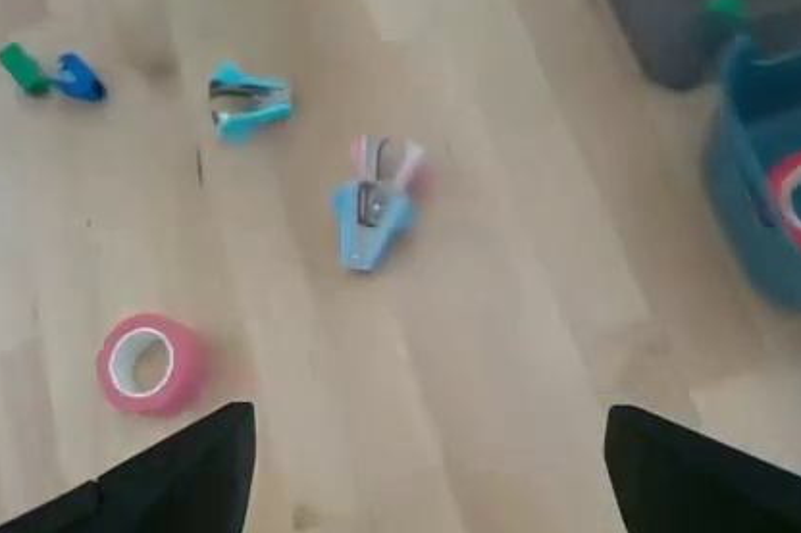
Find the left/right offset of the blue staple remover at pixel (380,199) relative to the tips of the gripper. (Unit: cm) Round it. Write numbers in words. Left by one centimetre
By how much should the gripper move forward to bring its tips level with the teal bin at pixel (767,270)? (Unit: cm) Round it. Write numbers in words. Twenty-one centimetres
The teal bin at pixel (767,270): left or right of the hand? Right
